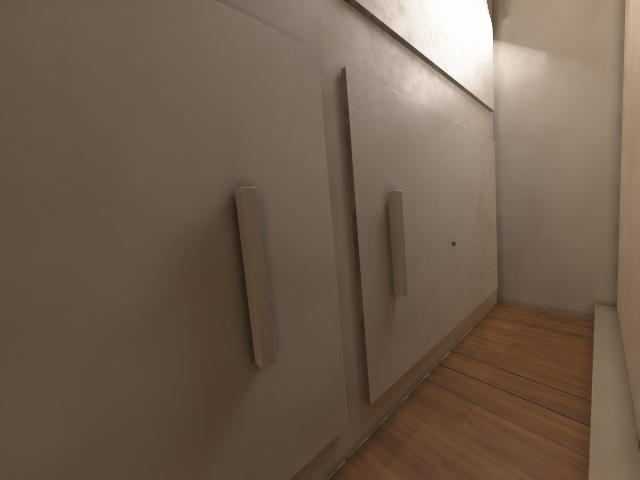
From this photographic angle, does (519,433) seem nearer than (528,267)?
Yes

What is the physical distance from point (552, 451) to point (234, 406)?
0.91m

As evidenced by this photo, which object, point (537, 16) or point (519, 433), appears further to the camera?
point (537, 16)

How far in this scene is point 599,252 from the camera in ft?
4.32

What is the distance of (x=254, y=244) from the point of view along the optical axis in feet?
1.45

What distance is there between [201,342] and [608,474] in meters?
0.95

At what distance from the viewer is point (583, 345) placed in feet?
3.71

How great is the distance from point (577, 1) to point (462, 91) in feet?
2.69

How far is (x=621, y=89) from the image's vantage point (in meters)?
1.19

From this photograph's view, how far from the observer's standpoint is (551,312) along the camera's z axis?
4.879 feet

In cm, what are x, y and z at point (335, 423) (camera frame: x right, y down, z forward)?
(4.3, 51.0, 64.0)

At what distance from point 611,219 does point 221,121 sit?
1980 millimetres

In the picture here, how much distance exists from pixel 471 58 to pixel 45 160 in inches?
70.34

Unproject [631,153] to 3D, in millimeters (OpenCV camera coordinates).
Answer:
(1120, -311, 828)

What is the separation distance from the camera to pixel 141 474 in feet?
1.20

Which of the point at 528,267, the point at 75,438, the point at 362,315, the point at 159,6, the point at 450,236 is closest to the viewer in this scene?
the point at 75,438

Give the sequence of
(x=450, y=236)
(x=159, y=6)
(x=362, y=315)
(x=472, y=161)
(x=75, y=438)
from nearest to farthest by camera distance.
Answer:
(x=75, y=438) < (x=159, y=6) < (x=362, y=315) < (x=450, y=236) < (x=472, y=161)

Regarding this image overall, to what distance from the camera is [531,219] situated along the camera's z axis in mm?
1520

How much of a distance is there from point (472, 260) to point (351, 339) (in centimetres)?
101.4

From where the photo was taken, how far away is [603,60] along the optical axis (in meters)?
1.23

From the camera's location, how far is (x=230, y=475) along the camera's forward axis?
0.46 m

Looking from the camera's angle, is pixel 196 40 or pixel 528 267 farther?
pixel 528 267

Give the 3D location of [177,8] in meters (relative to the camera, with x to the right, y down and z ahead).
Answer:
(-0.241, -0.392, 0.391)
